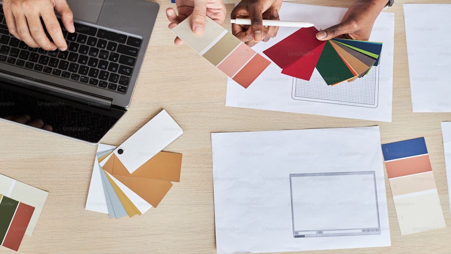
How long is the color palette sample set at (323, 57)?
197 mm
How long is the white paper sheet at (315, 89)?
282 mm
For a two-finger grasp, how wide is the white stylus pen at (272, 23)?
8 mm
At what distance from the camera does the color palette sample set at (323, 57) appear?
698 mm
